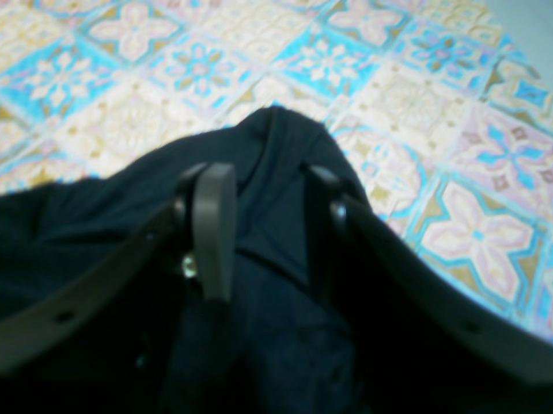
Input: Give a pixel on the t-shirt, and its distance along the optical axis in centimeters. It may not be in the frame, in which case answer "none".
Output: (269, 149), 22.6 cm
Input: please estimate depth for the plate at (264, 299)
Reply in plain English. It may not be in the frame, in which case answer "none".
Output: none
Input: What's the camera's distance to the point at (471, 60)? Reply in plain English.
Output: It's about 33.2 cm away.
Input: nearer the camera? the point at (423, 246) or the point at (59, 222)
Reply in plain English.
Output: It's the point at (59, 222).
